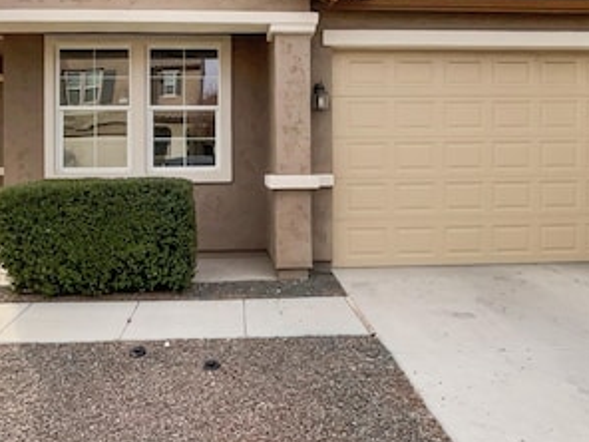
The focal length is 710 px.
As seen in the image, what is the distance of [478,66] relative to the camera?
9.66 metres

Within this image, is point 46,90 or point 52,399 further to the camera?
point 46,90

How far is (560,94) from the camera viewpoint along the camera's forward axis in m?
9.78

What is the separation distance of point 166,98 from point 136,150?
2.85 ft

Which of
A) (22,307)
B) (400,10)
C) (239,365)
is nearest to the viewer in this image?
(239,365)

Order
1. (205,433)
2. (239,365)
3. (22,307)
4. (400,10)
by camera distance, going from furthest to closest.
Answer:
(400,10), (22,307), (239,365), (205,433)

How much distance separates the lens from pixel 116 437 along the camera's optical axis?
418 cm

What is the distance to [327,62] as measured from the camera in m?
9.21

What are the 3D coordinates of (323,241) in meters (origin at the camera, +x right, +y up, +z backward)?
(0.36, -0.28, -9.22)

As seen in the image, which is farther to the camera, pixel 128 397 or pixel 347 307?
pixel 347 307

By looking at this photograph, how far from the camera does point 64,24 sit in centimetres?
823

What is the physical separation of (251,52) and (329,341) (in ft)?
18.4

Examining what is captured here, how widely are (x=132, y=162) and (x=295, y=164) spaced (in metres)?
2.84

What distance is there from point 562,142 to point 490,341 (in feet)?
14.9

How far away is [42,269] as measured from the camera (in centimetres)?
770

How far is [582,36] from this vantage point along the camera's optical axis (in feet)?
31.6

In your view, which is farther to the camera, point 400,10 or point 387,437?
point 400,10

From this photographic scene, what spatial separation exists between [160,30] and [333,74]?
2.25 meters

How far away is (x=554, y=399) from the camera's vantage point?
4885mm

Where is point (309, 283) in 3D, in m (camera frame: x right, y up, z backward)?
(0.17, -0.76, -8.48)

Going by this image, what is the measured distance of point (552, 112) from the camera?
32.1 feet

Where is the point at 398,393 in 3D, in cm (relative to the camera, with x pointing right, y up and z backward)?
(73, -121, -496)

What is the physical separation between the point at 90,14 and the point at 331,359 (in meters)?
5.00
